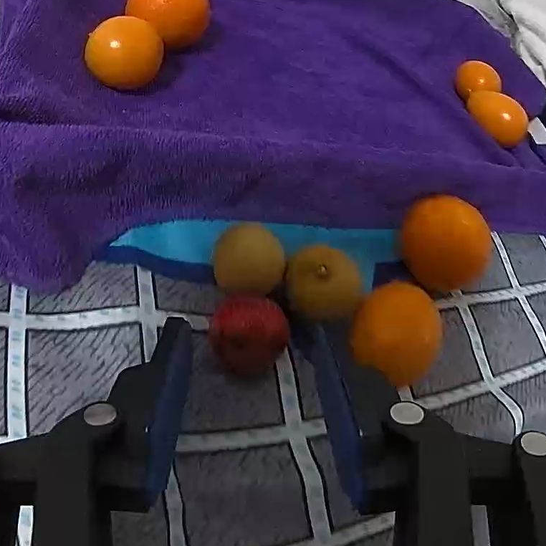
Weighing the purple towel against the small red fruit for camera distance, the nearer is the small red fruit.
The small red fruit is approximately 2 centimeters in width.
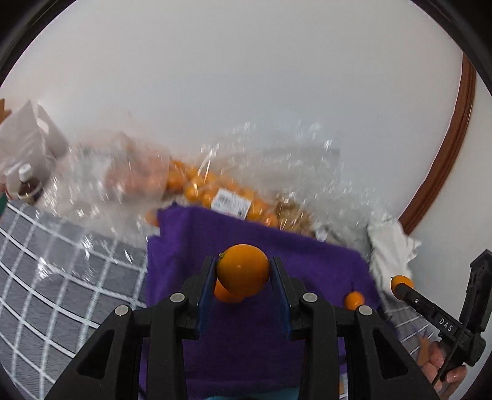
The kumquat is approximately 3 centimeters in width.
